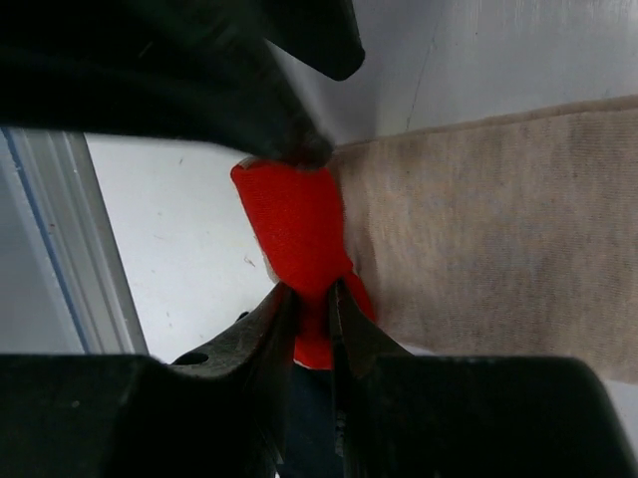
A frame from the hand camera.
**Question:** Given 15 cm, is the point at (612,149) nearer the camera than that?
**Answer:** yes

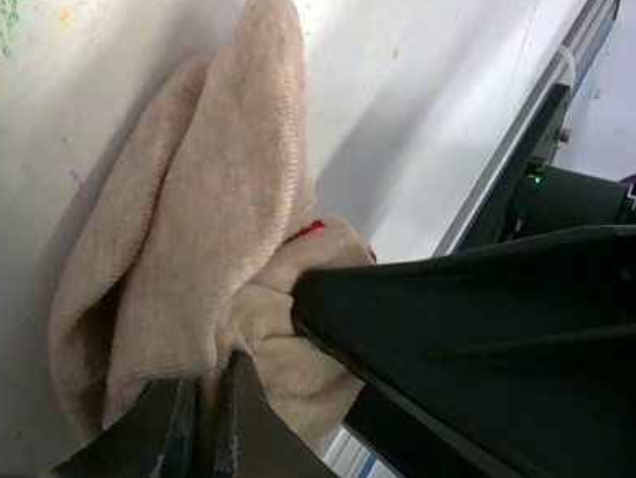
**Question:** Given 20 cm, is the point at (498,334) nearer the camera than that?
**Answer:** yes

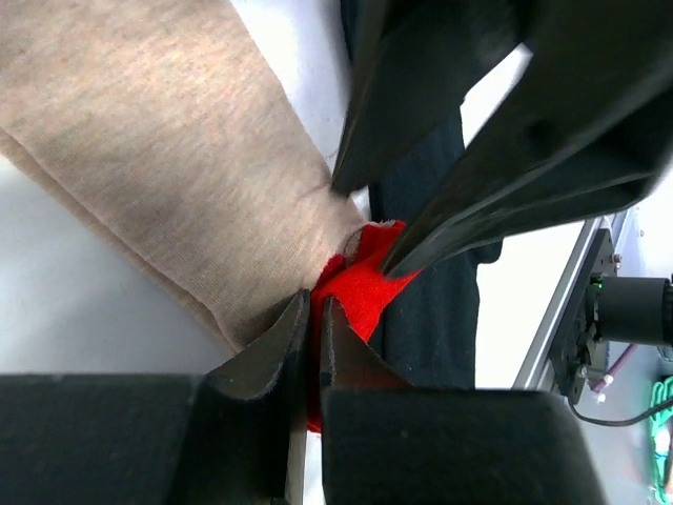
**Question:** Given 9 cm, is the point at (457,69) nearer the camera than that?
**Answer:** no

